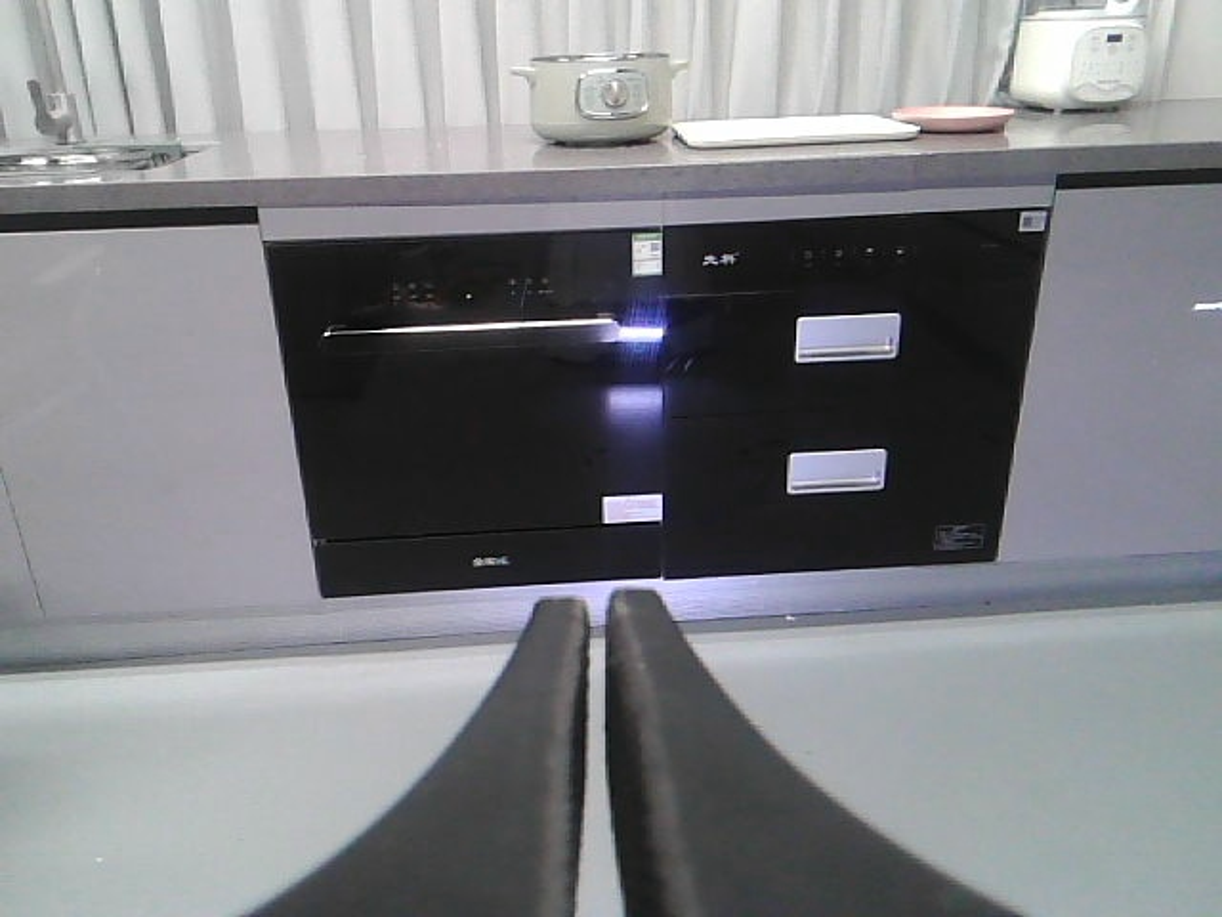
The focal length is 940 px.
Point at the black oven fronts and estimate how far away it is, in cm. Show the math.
Position in the image: (459, 440)
Endpoints: (294, 420), (1024, 381)
Apparent size = √((1024 - 294)² + (420 - 381)²) = 731 px
Physical size ≈ 115.9 cm
Depth = focal length · physical size / apparent size = 940 · 115.9 / 731 = 149.0 cm
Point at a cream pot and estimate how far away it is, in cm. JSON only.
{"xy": [598, 96], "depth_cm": 148.9}
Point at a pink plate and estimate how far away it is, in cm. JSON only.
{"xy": [953, 119], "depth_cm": 153.3}
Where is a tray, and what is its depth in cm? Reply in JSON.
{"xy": [797, 130], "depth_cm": 156.8}
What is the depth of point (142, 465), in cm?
147.5
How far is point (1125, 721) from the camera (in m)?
1.419
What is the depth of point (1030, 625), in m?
1.656
